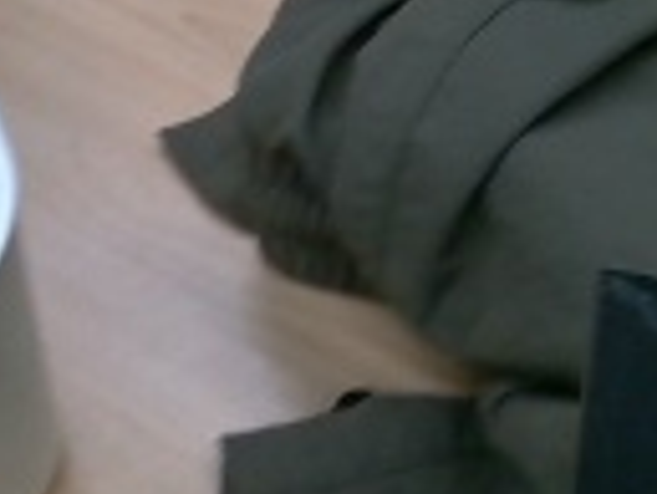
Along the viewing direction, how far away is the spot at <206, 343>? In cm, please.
29.0 centimeters

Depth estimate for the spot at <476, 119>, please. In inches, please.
9.0 inches

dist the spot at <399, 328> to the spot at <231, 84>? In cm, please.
10.2 centimeters

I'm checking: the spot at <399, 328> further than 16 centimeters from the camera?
yes

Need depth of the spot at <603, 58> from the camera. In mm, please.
224 millimeters

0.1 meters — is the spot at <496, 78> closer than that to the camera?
no

